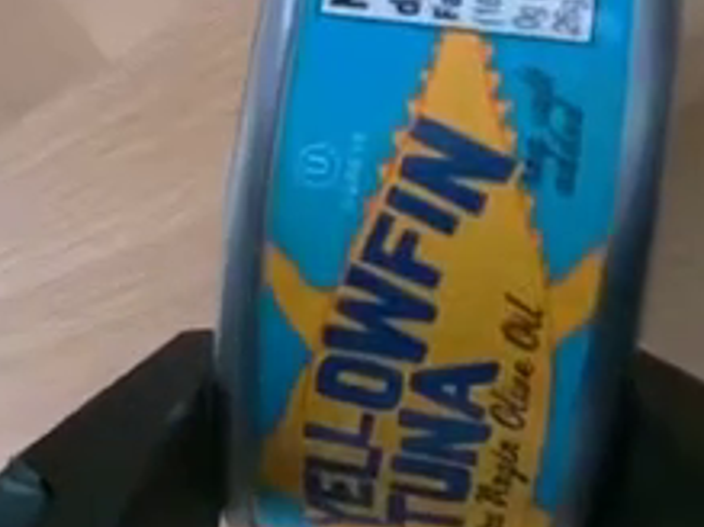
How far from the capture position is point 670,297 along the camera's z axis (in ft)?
0.510

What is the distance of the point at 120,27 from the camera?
10.50 inches

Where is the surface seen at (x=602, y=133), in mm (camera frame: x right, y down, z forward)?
(20, -11, 85)

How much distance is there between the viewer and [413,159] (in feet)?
0.278

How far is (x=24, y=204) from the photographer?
0.224 m

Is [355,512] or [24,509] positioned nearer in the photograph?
[24,509]

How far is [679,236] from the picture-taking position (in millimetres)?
155

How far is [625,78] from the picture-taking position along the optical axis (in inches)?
3.34

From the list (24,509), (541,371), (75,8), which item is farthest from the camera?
(75,8)

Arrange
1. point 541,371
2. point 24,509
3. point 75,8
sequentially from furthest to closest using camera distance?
point 75,8 → point 541,371 → point 24,509

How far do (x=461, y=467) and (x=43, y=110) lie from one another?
0.159 metres

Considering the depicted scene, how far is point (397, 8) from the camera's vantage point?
0.086 m

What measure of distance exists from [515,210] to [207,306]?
122 mm

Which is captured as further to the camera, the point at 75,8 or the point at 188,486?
the point at 75,8

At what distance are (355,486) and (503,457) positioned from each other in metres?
0.014

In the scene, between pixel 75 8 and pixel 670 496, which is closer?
pixel 670 496

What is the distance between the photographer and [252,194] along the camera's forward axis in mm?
88

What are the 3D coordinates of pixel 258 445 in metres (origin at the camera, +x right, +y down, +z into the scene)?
(-0.009, 0.016, 0.095)

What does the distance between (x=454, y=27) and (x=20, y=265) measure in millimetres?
162

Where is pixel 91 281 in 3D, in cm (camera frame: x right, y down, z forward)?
(-5.4, 0.3, 21.4)

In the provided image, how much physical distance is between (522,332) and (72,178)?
15.1 centimetres

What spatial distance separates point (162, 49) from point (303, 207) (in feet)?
0.418

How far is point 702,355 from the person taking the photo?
0.502 feet
